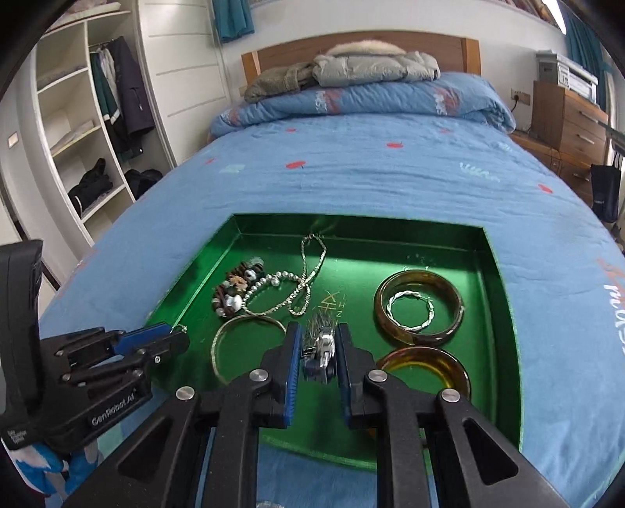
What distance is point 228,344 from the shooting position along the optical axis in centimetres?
19.1

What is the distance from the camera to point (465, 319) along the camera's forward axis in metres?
0.17

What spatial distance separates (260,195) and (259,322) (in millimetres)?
258

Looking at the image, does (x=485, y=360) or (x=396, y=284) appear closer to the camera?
(x=485, y=360)

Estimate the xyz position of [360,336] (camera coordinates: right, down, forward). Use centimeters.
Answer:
(3.3, 5.5, 18.1)

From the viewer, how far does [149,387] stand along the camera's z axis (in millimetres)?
98

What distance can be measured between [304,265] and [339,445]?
0.561 ft

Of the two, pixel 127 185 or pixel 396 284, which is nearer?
pixel 396 284

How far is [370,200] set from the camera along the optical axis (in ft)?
1.09

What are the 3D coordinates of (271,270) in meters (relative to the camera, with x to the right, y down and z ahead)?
(-0.050, 0.004, 0.251)

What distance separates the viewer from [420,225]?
0.23 m

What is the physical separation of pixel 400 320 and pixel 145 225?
523 mm

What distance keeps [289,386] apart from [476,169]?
1.730 feet

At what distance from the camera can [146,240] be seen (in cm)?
36.8

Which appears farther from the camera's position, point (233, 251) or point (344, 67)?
point (344, 67)

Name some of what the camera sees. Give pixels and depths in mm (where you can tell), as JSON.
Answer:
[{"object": "gold bangle", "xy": [246, 336]}, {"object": "tray", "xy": [504, 297], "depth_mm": 146}, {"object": "amber bangles", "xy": [420, 305]}, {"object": "headboard", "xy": [359, 38]}]

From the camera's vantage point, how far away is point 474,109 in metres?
0.75

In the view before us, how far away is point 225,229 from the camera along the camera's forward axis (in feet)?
0.92
